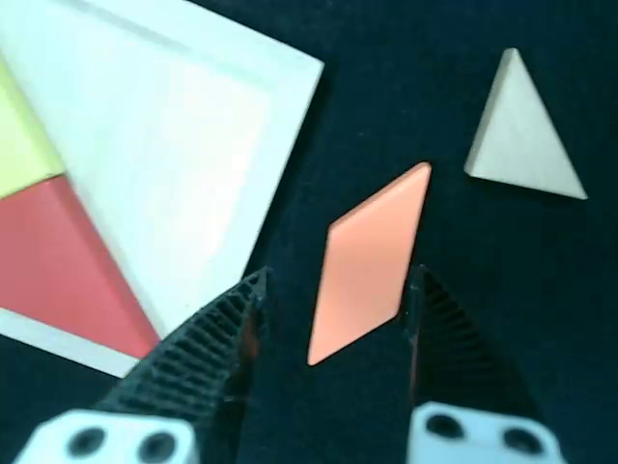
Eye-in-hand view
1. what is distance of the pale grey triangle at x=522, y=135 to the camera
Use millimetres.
~128 mm
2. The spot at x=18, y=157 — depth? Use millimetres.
~137 mm
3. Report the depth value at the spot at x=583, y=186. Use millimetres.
~140 mm
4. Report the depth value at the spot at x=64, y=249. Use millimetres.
~143 mm
